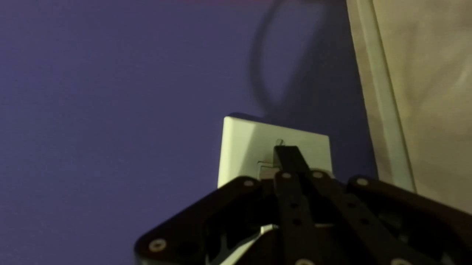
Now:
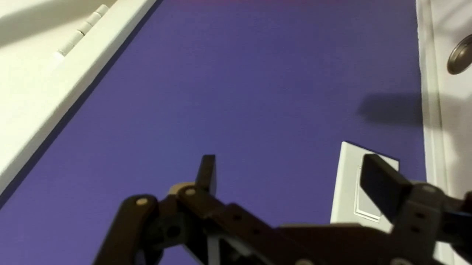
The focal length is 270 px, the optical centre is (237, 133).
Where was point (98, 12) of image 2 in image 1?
out of view
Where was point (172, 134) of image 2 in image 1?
out of view
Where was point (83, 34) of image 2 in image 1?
out of view
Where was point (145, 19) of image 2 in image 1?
out of view
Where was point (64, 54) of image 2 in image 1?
out of view
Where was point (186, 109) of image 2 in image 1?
out of view
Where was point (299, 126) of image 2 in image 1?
[131, 103]
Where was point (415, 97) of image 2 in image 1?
[339, 23]
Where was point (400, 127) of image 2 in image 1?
[323, 76]
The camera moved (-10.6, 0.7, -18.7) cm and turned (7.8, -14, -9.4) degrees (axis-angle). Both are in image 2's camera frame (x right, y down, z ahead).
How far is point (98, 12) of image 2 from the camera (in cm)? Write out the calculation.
Same point in image 1: out of view, so can't triangulate
Depth by eye ≈ 42.0 cm
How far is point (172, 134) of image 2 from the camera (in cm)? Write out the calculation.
Same point in image 1: out of view, so can't triangulate
Depth by eye ≈ 34.0 cm
